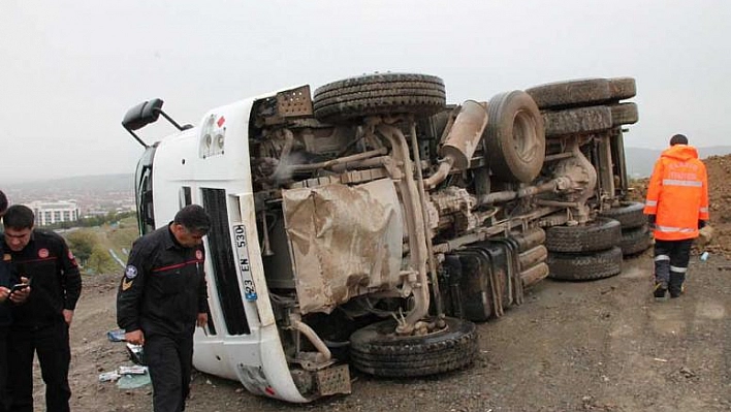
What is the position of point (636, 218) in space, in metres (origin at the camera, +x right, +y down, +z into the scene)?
(3.10, 0.14, 7.66)

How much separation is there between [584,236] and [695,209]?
1.14m

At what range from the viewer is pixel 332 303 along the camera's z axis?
3.90m

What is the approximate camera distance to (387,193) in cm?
423

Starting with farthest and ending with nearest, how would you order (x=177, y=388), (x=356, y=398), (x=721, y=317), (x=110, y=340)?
1. (x=110, y=340)
2. (x=721, y=317)
3. (x=356, y=398)
4. (x=177, y=388)

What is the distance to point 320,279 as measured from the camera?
381cm

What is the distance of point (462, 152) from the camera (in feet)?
16.6

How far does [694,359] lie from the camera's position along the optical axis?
4191mm

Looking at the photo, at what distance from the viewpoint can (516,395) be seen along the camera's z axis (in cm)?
387

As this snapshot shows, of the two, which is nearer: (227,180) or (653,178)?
(227,180)

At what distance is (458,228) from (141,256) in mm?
2811

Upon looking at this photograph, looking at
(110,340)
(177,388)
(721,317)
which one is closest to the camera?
(177,388)

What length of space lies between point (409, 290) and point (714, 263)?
4.18 meters

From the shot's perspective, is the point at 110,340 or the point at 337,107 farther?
the point at 110,340

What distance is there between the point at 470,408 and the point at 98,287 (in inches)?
297

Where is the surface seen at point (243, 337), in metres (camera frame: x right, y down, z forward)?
(-0.71, 0.76, 3.90)

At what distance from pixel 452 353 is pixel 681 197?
284cm

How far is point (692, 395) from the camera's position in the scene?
3643 mm

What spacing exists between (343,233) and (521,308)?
2596 mm

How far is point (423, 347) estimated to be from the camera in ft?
13.6

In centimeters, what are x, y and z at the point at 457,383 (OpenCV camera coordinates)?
(57, 110, 414)

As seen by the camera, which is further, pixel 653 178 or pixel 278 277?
pixel 653 178

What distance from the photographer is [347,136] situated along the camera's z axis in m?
4.72
